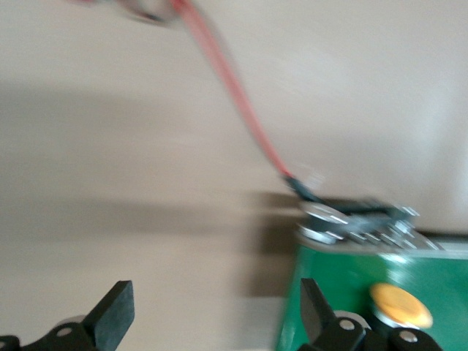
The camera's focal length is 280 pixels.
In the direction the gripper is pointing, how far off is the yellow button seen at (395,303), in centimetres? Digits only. 5.9
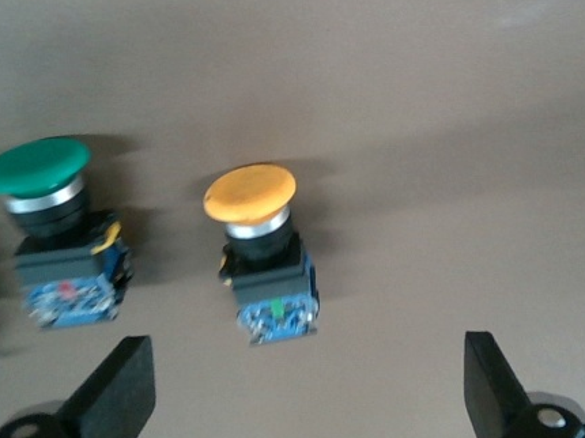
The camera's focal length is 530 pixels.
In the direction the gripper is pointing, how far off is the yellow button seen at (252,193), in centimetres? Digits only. 5.6
